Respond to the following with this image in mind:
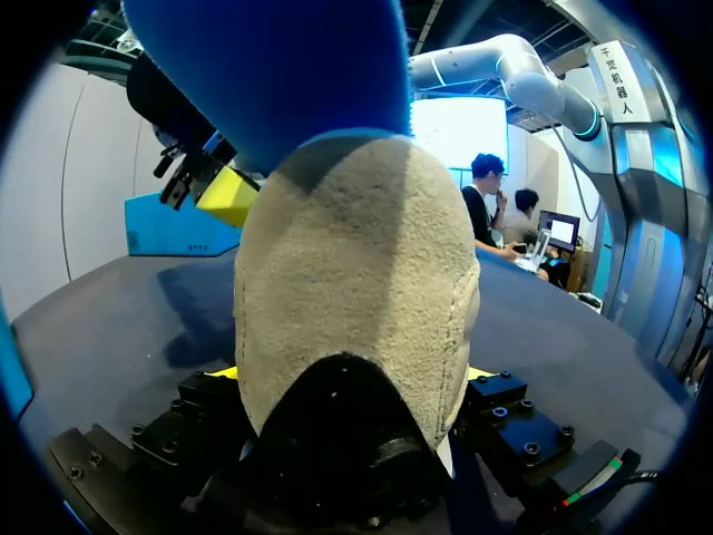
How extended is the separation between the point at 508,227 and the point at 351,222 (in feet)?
6.51

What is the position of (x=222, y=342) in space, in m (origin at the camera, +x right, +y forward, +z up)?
(-0.106, 0.162, -0.056)

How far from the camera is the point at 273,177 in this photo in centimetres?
6.2

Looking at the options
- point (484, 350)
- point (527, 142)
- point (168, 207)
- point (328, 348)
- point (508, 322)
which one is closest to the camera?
point (328, 348)

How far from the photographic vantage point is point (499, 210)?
144.5cm

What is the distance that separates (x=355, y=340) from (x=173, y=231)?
1.654 ft

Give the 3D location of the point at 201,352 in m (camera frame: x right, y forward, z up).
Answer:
(-0.116, 0.144, -0.061)

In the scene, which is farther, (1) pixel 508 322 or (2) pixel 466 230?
(1) pixel 508 322

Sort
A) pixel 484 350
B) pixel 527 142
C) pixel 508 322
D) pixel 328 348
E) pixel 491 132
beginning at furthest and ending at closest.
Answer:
pixel 527 142
pixel 491 132
pixel 508 322
pixel 484 350
pixel 328 348

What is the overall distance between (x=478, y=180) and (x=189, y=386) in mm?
1607

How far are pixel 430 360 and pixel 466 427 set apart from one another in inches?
1.50

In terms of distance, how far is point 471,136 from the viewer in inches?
57.30

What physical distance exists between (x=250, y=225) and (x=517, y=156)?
2.77 m

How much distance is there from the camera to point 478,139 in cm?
143.6

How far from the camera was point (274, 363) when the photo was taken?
5.5 cm

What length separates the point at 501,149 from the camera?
1355mm

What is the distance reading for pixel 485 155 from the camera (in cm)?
122.1

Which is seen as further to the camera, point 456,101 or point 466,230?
point 456,101

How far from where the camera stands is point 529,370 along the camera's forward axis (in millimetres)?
134

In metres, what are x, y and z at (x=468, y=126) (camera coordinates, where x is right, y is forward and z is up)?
(0.904, 1.437, 1.158)

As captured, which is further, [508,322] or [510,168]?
[510,168]

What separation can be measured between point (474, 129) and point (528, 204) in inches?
31.48

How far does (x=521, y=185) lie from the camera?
1.90m
